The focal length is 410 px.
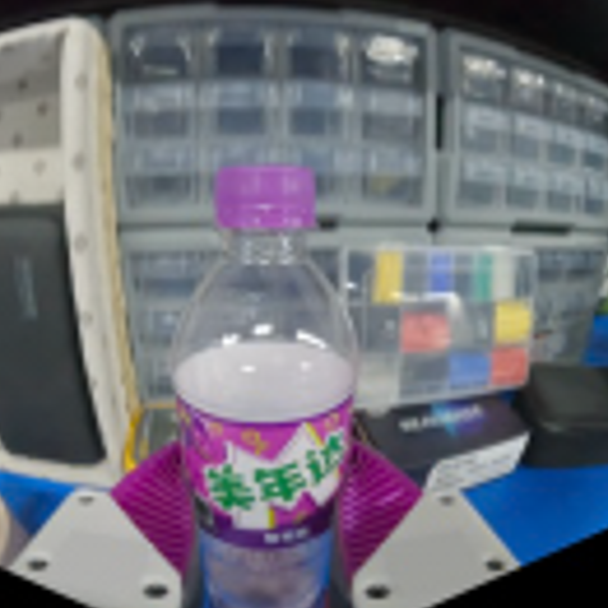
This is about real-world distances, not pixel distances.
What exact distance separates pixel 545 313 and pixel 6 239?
1.720ft

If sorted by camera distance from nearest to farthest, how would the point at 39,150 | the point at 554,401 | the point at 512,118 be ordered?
the point at 39,150
the point at 554,401
the point at 512,118

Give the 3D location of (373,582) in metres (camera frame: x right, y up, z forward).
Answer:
(0.016, -0.059, 0.069)

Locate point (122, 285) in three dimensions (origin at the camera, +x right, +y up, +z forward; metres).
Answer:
(-0.149, 0.014, 0.313)

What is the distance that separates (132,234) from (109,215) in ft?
0.122

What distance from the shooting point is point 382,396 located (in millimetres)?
326

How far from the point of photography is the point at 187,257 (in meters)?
0.326

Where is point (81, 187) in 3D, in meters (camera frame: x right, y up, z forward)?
(-0.128, 0.066, 0.203)

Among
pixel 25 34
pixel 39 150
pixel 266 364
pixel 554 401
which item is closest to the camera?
pixel 266 364

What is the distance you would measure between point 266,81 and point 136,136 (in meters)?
0.113

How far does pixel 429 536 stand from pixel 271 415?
0.168 feet

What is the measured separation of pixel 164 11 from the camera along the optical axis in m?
0.244

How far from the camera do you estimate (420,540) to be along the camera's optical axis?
8.3 centimetres

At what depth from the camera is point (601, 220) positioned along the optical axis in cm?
38.9

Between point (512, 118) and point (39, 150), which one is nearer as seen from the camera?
point (39, 150)

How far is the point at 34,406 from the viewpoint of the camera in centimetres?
25.3

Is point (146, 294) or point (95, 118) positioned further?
point (146, 294)

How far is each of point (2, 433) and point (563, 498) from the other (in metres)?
0.494

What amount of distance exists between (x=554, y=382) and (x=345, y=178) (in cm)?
27.8

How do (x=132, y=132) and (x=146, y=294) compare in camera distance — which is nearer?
(x=132, y=132)

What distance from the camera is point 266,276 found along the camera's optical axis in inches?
4.05

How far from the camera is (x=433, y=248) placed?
319mm

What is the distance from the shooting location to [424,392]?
33.0cm
